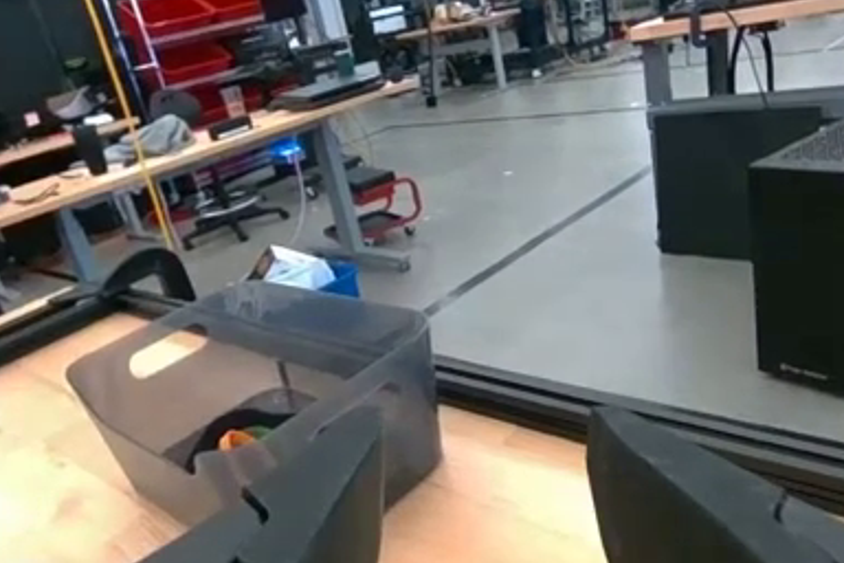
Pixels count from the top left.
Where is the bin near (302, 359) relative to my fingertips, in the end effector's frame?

88 mm to the left; 142 mm down; 343 mm forward.

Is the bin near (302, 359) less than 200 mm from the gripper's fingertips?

No.

